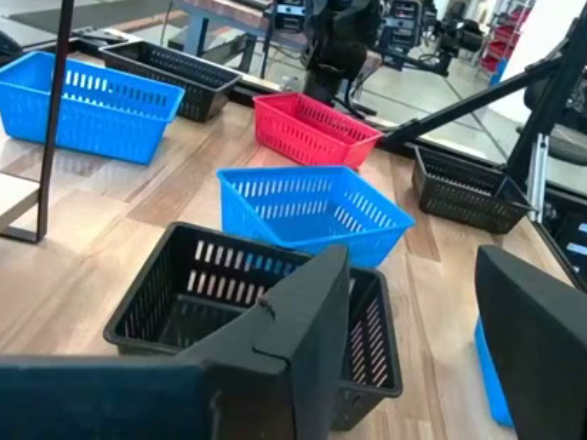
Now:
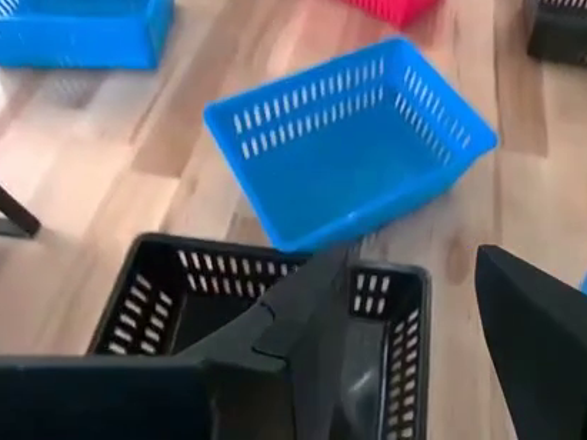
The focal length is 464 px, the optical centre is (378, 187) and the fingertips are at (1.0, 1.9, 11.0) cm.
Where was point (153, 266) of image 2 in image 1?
[175, 250]
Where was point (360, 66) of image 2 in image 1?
[317, 180]
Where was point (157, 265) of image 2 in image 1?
[177, 251]
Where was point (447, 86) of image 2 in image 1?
[381, 196]
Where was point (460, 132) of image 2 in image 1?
[388, 222]
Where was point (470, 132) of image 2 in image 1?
[396, 221]
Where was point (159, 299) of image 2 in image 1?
[166, 287]
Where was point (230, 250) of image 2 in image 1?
[243, 243]
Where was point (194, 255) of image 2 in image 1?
[211, 246]
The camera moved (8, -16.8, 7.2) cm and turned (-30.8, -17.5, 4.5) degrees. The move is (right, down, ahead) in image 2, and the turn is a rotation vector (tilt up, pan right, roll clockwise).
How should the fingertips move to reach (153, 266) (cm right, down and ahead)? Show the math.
Same point in image 1: (175, 250)
Lens distortion: small
With the camera's turn undone = (175, 250) rotated by (30.8, 17.5, -4.5) degrees = (319, 4)
Parallax in y = 4 − 266 = -262 px
Pixels from centre = 4 − 187 = -183 px
Depth = (focal length × move down − pixels from centre × move ahead) / parallax = (464 × (-16.8) − (-183) × 7.2) / (-262) = (-7795.2 − (-1317.6)) / (-262) = -6477.6 / (-262) = 24.7 cm
Right of the camera = (x − centre x) × depth / focal length = (153 − 378) × 24.7 / 464 = -12.0 cm
Down from the camera = (y − centre y) × depth / focal length = (266 − 187) × 24.7 / 464 = 4.2 cm
Offset = (right, down, depth) − fingertips = (-12.0, 4.2, 24.7) − (1.0, 1.9, 11.0) = (-13.0, 2.3, 13.7) cm
If I closed now, would that point be between the fingertips? no
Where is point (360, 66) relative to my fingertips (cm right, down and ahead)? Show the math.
Same point in image 1: (317, 180)
Lens distortion: small
With the camera's turn undone = (317, 180) rotated by (30.8, 17.5, -4.5) degrees = (454, -102)
Parallax in y = -102 − 66 = -168 px
Pixels from centre = -102 − 187 = -289 px
Depth = (focal length × move down − pixels from centre × move ahead) / parallax = (464 × (-16.8) − (-289) × 7.2) / (-168) = (-7795.2 − (-2080.8)) / (-168) = -5714.4 / (-168) = 34.0 cm
Right of the camera = (x − centre x) × depth / focal length = (360 − 378) × 34.0 / 464 = -1.3 cm
Down from the camera = (y − centre y) × depth / focal length = (66 − 187) × 34.0 / 464 = -8.9 cm
Offset = (right, down, depth) − fingertips = (-1.3, -8.9, 34.0) − (1.0, 1.9, 11.0) = (-2.3, -10.8, 23.0) cm
If I closed now, would that point be between the fingertips? no
